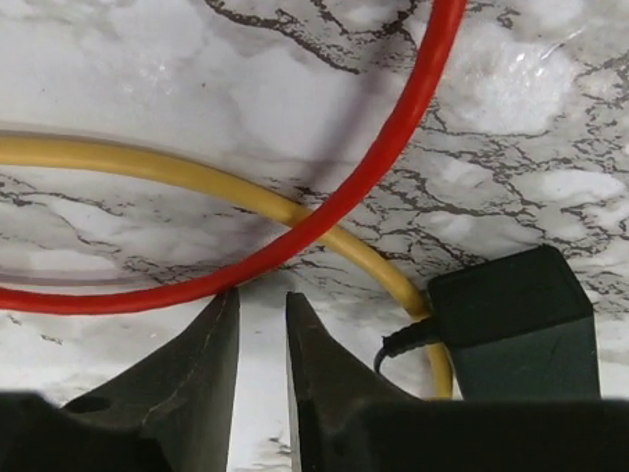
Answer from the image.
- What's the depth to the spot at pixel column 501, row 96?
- Approx. 11.8 cm
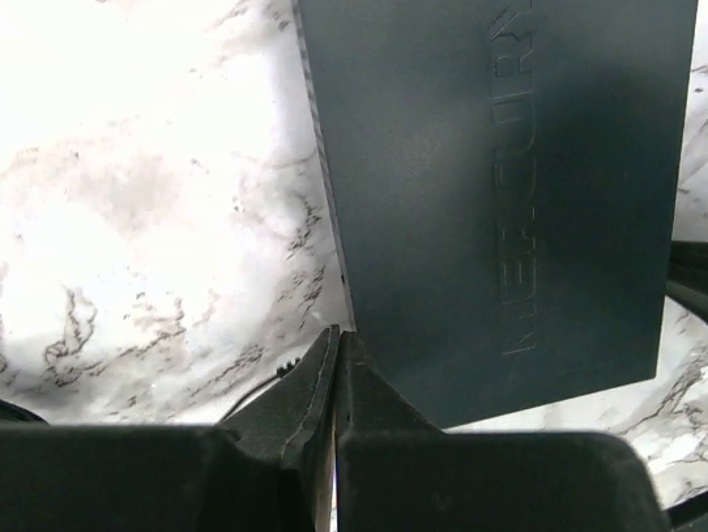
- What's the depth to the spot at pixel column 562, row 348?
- Approx. 16.0 cm
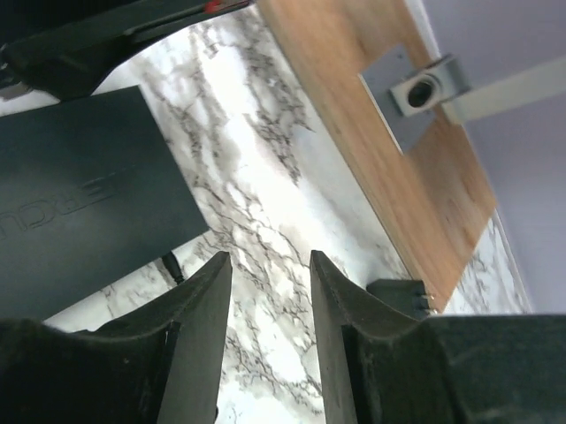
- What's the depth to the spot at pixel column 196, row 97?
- Approx. 25.8 cm
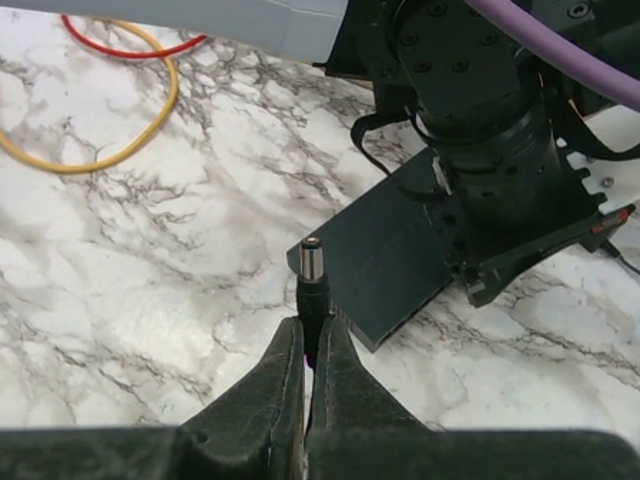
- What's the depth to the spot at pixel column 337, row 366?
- Approx. 10.5 cm
